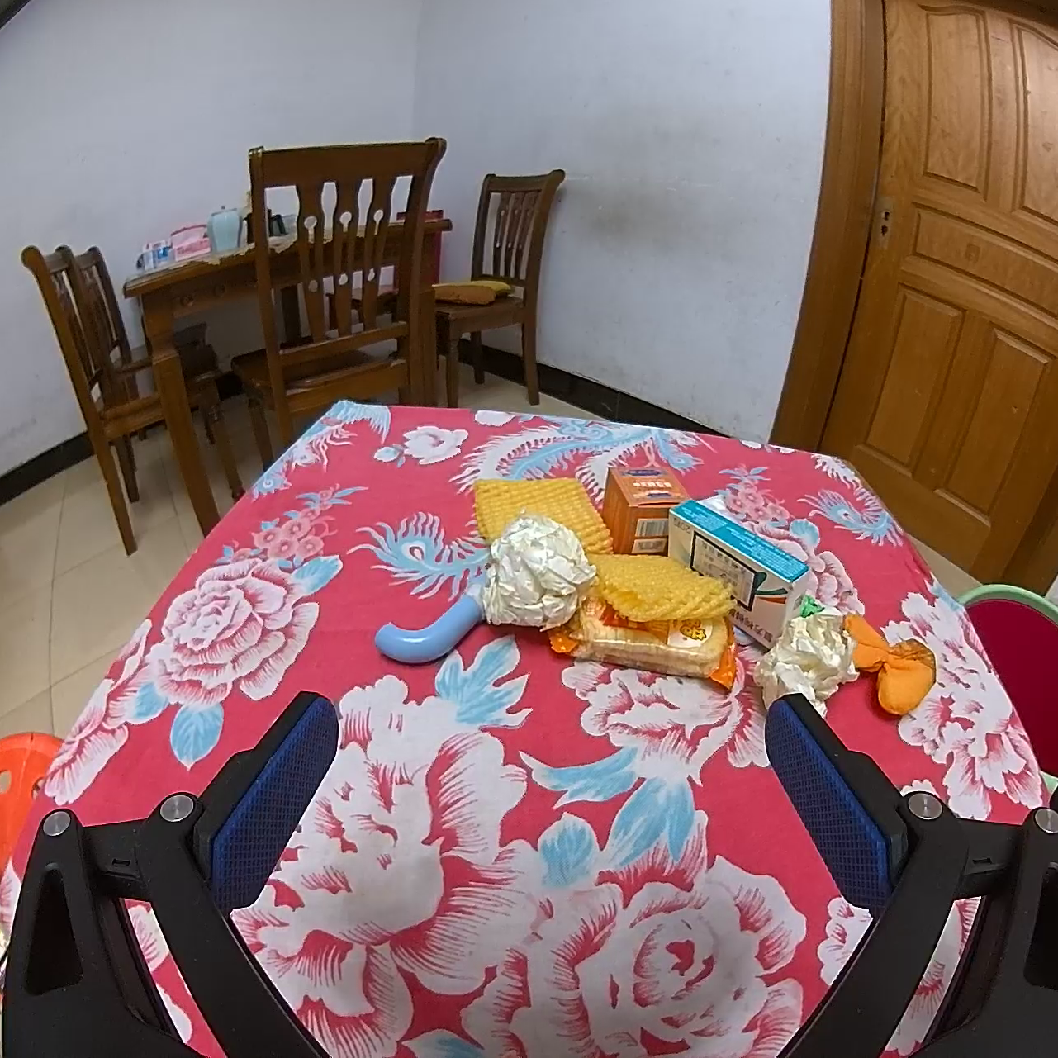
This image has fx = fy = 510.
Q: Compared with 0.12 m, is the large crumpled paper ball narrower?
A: yes
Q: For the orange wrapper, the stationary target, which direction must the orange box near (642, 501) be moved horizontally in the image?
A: right
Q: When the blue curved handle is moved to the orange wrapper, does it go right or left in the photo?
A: right
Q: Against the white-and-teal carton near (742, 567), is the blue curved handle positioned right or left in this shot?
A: left
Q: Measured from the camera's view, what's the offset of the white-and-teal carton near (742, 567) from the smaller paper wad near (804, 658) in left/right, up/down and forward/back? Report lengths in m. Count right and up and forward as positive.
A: [-0.016, 0.040, 0.044]
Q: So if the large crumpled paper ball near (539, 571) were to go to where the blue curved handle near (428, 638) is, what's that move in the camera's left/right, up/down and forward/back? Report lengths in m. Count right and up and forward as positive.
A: [-0.056, -0.033, 0.011]
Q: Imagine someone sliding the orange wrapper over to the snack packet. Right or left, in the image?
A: left
